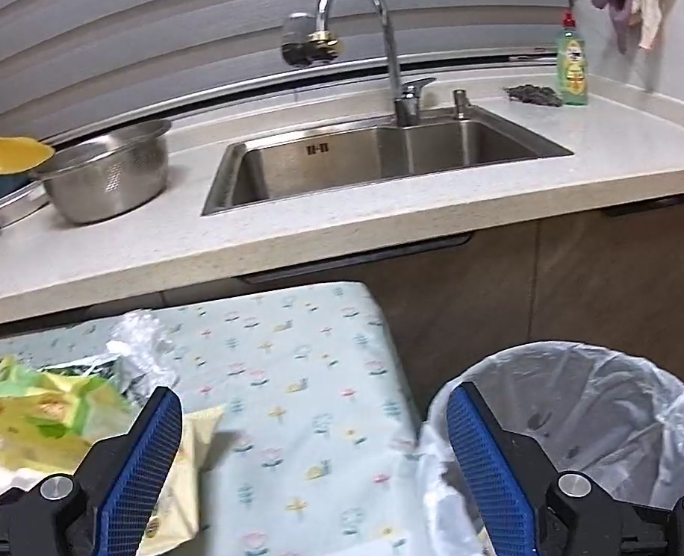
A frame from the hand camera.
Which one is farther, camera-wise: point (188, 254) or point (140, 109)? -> Point (140, 109)
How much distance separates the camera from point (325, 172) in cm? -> About 100 cm
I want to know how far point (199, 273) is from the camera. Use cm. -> About 54 cm
